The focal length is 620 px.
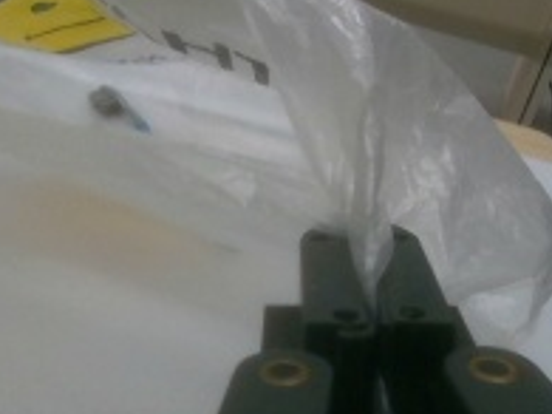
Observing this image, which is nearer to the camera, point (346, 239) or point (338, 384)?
point (338, 384)

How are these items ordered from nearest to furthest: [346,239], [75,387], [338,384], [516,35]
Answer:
[338,384]
[346,239]
[75,387]
[516,35]

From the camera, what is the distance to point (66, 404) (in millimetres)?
248

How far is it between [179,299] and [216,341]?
0.106 feet

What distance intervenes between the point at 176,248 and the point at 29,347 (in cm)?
9.4

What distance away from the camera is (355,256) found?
0.102 meters

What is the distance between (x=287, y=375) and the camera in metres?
0.073

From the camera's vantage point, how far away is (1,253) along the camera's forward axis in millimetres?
313

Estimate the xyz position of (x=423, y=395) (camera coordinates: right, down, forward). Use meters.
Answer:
(0.019, 0.024, 0.078)

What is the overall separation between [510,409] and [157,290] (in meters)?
0.257

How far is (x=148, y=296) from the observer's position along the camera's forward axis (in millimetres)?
301

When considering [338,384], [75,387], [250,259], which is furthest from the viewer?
[250,259]

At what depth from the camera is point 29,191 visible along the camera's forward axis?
35.7 centimetres

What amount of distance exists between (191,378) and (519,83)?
1.663m

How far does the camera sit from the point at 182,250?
1.098 ft

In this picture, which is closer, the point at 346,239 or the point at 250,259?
the point at 346,239

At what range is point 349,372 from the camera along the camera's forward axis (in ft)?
0.262

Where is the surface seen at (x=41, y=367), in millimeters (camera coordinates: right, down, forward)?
(-99, 68, 261)

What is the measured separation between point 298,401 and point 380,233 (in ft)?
0.147

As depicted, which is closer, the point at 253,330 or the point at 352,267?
the point at 352,267

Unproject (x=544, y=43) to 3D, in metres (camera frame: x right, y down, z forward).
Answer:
(0.694, -0.419, 1.574)

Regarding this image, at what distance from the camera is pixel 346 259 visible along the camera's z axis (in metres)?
0.102

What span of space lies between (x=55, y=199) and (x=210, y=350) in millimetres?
141
